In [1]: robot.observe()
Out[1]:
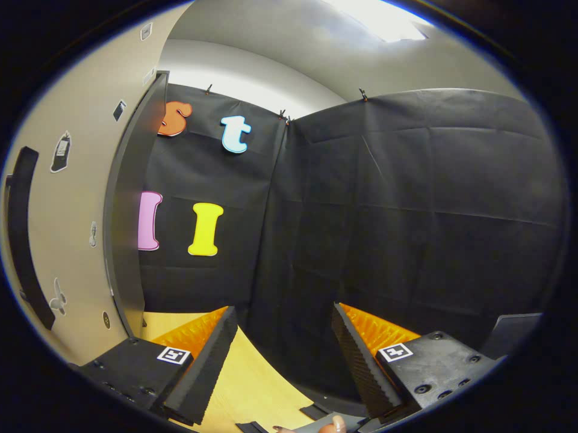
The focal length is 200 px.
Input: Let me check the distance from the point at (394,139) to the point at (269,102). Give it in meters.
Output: 0.92m
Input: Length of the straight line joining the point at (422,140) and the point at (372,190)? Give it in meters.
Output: 0.31m
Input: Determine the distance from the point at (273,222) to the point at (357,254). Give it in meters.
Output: 0.53m
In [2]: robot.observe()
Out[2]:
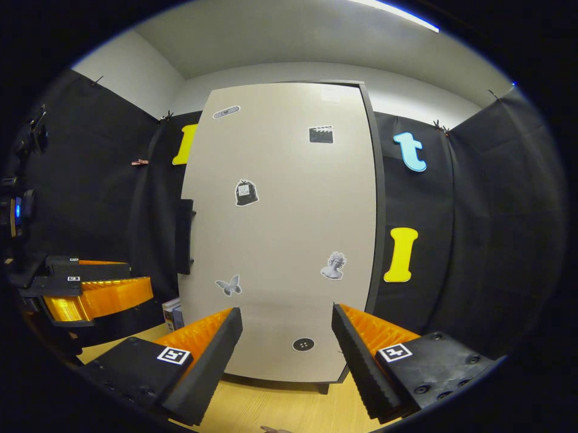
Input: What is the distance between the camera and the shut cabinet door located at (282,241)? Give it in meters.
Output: 0.31m
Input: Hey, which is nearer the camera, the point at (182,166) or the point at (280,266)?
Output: the point at (280,266)
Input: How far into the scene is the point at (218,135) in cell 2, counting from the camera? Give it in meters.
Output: 0.36m
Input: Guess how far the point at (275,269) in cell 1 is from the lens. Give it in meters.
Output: 1.01m
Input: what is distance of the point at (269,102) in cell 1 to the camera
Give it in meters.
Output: 1.13m
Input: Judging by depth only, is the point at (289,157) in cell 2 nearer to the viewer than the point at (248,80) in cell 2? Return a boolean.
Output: true
